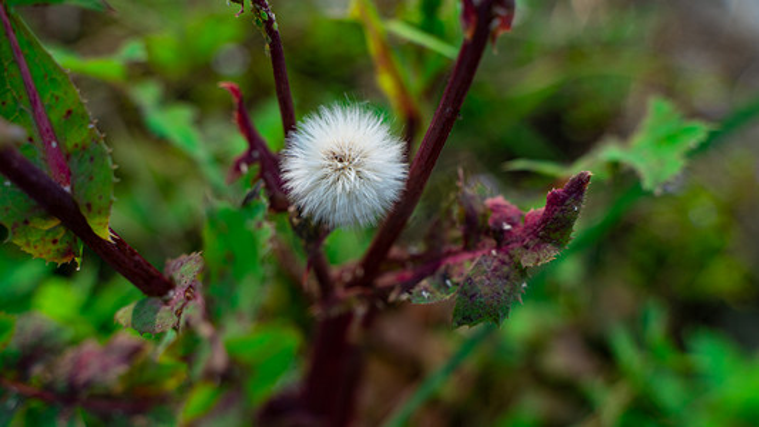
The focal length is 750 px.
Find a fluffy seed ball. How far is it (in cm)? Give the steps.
Position in the image: (343, 167)
Endpoints: (289, 137), (398, 197)
Span in the image = sqrt((398 - 289)**2 + (197 - 137)**2) = 124 px
Physical span ~ 2.6 cm
Depth = focal length * physical span / span in the image = 750 * 2.6 / 124 = 15.7 cm
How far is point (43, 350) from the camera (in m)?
0.213
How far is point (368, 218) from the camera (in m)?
0.157
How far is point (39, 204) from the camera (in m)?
0.160
